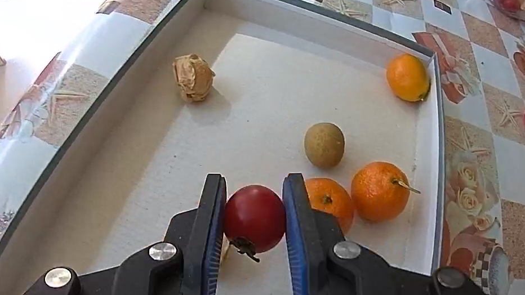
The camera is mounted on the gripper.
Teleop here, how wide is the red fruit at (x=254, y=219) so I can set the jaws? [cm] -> 2.2 cm
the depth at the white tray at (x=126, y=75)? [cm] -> 20.8 cm
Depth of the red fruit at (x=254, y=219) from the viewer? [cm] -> 10.0 cm
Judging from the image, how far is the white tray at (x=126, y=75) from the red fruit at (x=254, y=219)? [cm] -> 14.4 cm
